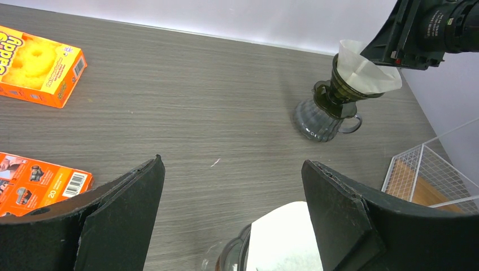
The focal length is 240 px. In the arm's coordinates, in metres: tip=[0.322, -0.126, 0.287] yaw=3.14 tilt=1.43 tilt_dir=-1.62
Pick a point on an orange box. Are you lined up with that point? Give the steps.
Orange box: pixel (42, 63)
Spot straight below the gripper: (179, 236)
Offset right in the picture ≈ -0.252 m
Offset up in the picture ≈ 0.239 m
Picture right, in the arm's axes = (cos(yaw), sin(yaw)) = (cos(3.14), sin(3.14)) = (-1.000, 0.002)
Picture up, in the arm's axes = (-sin(yaw), cos(yaw)) = (-0.002, -1.000)
Move = offset right * picture right + offset up * picture up = -0.252 * (-1.000, 0.002) + 0.239 * (-0.002, -1.000) = (0.252, -0.240) m
New position = tip + move = (0.322, -0.126) + (0.252, -0.240) = (0.574, -0.366) m
Distance to move = sqrt(0.252^2 + (-0.240)^2) = 0.348 m
Lined up (within 0.02 m)? 0.348 >= 0.02, so no
